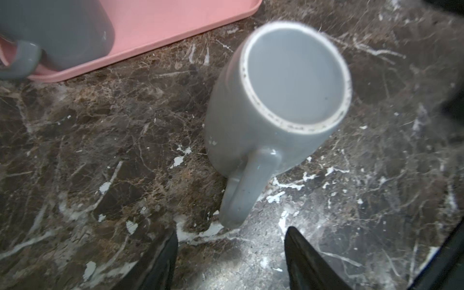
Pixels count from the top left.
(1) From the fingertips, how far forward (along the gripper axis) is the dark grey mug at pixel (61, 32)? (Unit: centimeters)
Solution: 8.5
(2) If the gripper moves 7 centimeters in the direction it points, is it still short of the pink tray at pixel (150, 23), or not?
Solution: yes
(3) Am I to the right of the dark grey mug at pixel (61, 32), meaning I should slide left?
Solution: yes
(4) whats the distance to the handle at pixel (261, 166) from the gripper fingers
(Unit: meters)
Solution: 0.047
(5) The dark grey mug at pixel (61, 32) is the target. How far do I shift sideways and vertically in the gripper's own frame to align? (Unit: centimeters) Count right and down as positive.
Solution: [-12.5, -10.4]
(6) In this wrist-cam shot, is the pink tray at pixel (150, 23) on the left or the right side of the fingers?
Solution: left
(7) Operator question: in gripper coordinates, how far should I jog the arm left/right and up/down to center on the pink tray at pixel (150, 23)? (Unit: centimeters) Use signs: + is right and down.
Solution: [-8.4, -11.9]
